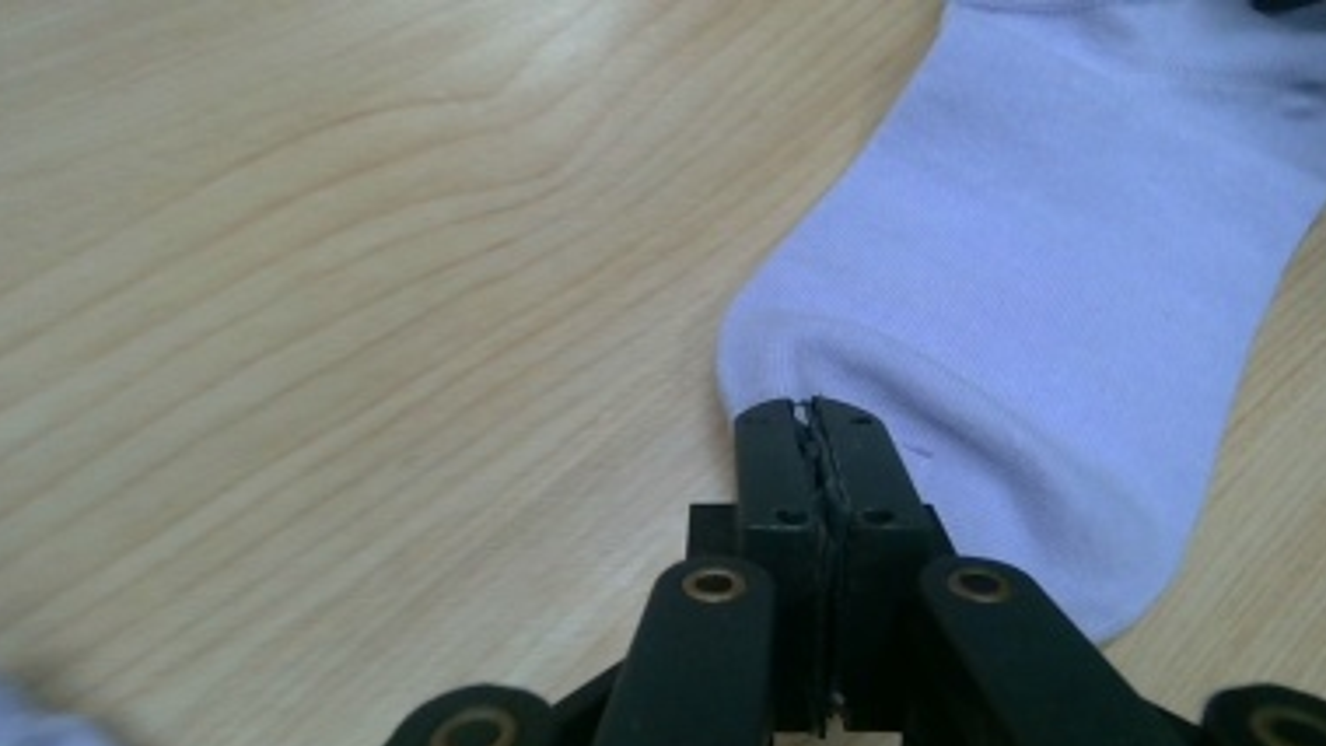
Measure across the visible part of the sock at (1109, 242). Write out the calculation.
Physical span ~ 8.0 cm
Edge pixels: (896, 109), (1252, 332)
Span in pixels = sqrt((1252 - 896)**2 + (332 - 109)**2) = 420 px
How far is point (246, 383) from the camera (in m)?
0.125
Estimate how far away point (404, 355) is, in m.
0.129
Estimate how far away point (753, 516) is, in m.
0.079
